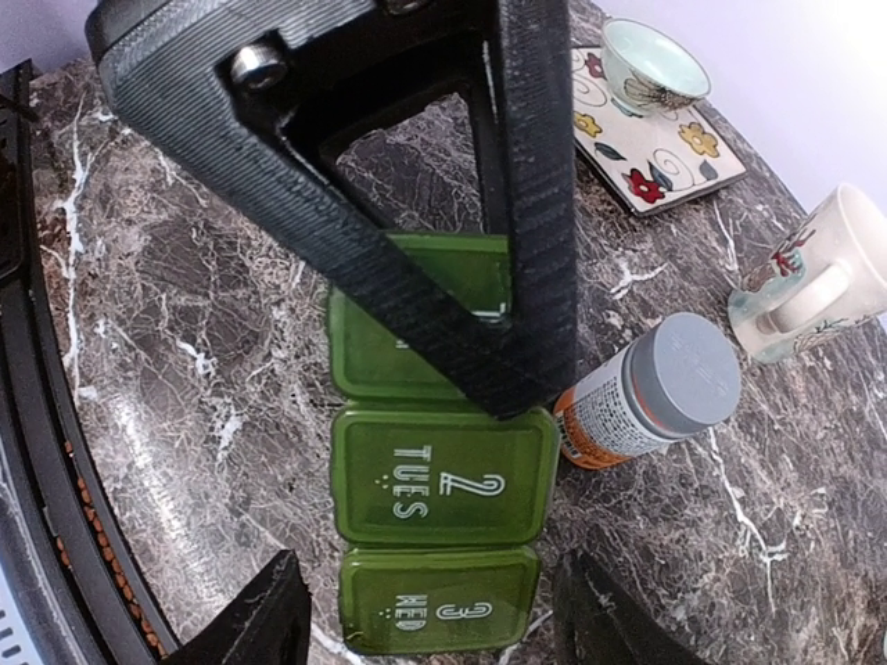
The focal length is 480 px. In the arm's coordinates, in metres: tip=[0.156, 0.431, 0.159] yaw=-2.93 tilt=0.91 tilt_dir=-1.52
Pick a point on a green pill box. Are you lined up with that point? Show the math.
Green pill box: pixel (420, 601)
Spot straight below the gripper: (432, 574)
Offset right in the picture ≈ -0.004 m
Offset up in the picture ≈ -0.005 m
Picture right, in the arm's axes = (cos(yaw), sin(yaw)) = (cos(-2.93), sin(-2.93)) = (-0.978, -0.210)
Picture up, in the arm's axes = (-sin(yaw), cos(yaw)) = (0.210, -0.978)
Move = offset right * picture right + offset up * picture up = -0.004 * (-0.978, -0.210) + (-0.005) * (0.210, -0.978) = (0.003, 0.006) m
New position = tip + move = (0.156, 0.431) + (0.003, 0.006) = (0.159, 0.437) m
Length of the move = sqrt(0.003^2 + 0.006^2) = 0.007 m
Lined up (within 0.02 m)? 0.007 < 0.02, so yes
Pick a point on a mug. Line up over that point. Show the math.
Mug: pixel (821, 284)
Spot straight below the gripper: (432, 574)
Offset right in the picture ≈ 0.234 m
Offset up in the picture ≈ 0.122 m
Picture right, in the arm's axes = (cos(yaw), sin(yaw)) = (cos(-2.93), sin(-2.93)) = (-0.978, -0.210)
Picture up, in the arm's axes = (-sin(yaw), cos(yaw)) = (0.210, -0.978)
Move = offset right * picture right + offset up * picture up = 0.234 * (-0.978, -0.210) + 0.122 * (0.210, -0.978) = (-0.203, -0.168) m
New position = tip + move = (0.156, 0.431) + (-0.203, -0.168) = (-0.047, 0.263) m
Length of the move = sqrt((-0.203)^2 + (-0.168)^2) = 0.264 m
Lined up already (within 0.02 m)? 0.264 >= 0.02, so no
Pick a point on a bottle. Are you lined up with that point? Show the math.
Bottle: pixel (670, 387)
Spot straight below the gripper: (432, 574)
Offset right in the picture ≈ 0.104 m
Offset up in the picture ≈ 0.061 m
Picture right, in the arm's axes = (cos(yaw), sin(yaw)) = (cos(-2.93), sin(-2.93)) = (-0.978, -0.210)
Picture up, in the arm's axes = (-sin(yaw), cos(yaw)) = (0.210, -0.978)
Move = offset right * picture right + offset up * picture up = 0.104 * (-0.978, -0.210) + 0.061 * (0.210, -0.978) = (-0.089, -0.081) m
New position = tip + move = (0.156, 0.431) + (-0.089, -0.081) = (0.067, 0.350) m
Length of the move = sqrt((-0.089)^2 + (-0.081)^2) = 0.120 m
Lined up (within 0.02 m)? 0.120 >= 0.02, so no
